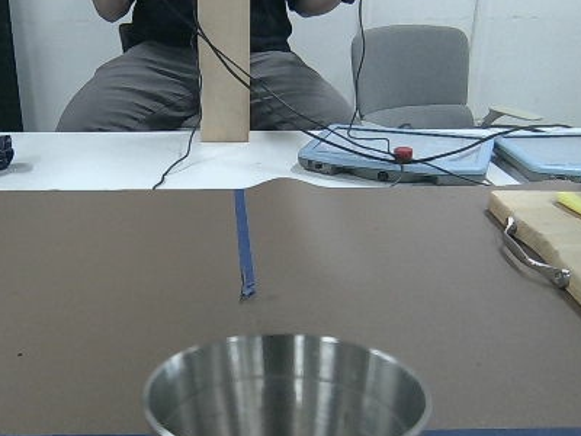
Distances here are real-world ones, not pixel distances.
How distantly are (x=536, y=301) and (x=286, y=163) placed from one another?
28.42 inches

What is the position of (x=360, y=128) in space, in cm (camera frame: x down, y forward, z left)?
(-16.4, 127.5, -12.8)

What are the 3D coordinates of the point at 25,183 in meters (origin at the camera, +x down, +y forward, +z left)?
(-0.055, 1.041, 0.419)

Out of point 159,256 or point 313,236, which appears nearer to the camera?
point 159,256

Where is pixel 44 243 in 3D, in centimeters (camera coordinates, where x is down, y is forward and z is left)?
(2.1, 56.4, 21.1)

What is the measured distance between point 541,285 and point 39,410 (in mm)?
366

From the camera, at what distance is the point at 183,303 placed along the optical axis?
0.474 metres

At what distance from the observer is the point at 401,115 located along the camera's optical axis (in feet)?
7.179

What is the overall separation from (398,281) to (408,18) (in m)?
2.221

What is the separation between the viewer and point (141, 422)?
347mm

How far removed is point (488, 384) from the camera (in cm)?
39.6

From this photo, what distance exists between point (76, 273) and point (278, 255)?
0.163 meters

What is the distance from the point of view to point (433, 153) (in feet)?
3.715

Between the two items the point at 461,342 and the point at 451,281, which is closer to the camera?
the point at 461,342

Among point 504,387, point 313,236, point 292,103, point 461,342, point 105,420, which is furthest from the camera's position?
point 292,103

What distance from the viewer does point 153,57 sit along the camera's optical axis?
1557mm

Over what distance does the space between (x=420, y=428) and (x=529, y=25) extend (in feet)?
8.826

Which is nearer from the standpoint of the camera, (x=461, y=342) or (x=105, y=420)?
(x=105, y=420)

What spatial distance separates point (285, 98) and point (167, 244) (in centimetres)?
97.5

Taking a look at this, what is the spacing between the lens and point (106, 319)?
0.447 m

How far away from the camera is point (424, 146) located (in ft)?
3.860

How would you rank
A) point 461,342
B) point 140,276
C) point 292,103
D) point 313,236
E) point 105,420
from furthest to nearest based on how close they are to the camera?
1. point 292,103
2. point 313,236
3. point 140,276
4. point 461,342
5. point 105,420

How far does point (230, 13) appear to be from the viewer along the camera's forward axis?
1.234m
